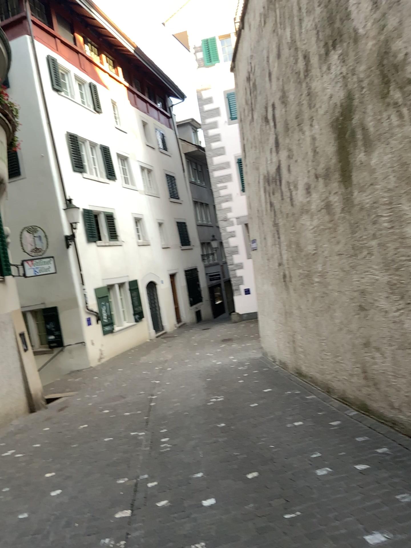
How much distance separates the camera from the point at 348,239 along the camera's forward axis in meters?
4.23

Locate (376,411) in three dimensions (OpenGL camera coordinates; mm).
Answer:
(1528, -1269, -4043)

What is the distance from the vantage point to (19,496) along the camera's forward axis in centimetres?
403

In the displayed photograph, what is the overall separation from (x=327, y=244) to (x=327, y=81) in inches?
63.5

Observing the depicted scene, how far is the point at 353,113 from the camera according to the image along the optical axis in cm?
377

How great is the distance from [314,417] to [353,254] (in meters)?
1.80

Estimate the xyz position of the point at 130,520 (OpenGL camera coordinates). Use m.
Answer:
(-0.52, -1.78, -3.22)

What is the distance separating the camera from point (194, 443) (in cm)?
472

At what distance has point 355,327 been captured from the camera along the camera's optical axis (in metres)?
4.30

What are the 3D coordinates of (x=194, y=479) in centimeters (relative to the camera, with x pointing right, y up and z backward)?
(-8, -173, -374)

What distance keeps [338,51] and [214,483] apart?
3762 millimetres

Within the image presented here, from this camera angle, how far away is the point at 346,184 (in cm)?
410

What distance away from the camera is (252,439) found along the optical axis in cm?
450

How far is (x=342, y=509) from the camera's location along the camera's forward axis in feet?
8.93

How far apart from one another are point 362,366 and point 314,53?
10.3ft

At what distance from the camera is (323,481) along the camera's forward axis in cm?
317
